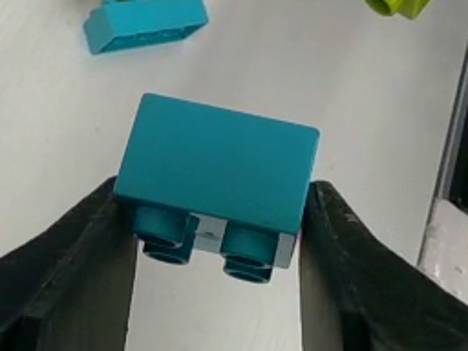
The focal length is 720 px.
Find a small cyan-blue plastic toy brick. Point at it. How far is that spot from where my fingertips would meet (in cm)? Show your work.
Where the fingertips would meet: pixel (210, 196), depth ≈ 14.9 cm
Small cyan-blue plastic toy brick: pixel (214, 178), depth ≈ 11.8 cm
Ahead = object depth − fingertip depth = 11.8 − 14.9 = -3.1 cm
Right of the fingertips ≈ 0.2 cm
Down from the fingertips ≈ -0.7 cm
Total distance = √(ahead² + right² + down²) = √((-3.1)² + 0.2² + (-0.7)²) = 3.2 cm
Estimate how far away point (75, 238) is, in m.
0.11
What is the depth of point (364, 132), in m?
0.51
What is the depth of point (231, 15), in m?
0.47
